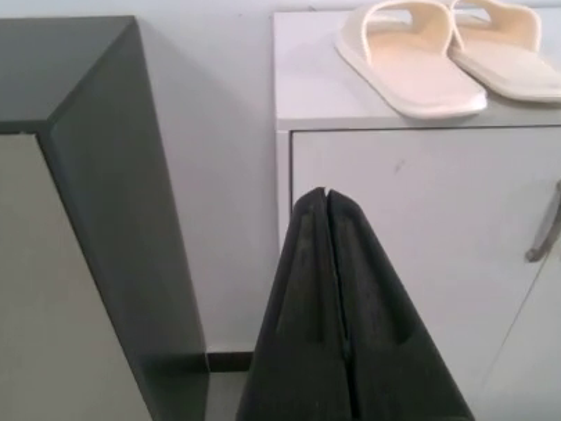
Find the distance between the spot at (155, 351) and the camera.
Around 17.7 in.
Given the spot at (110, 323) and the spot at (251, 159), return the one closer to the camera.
The spot at (110, 323).
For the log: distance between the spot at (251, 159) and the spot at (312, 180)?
Around 9.3 in.
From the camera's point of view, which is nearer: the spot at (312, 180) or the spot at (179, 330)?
The spot at (312, 180).
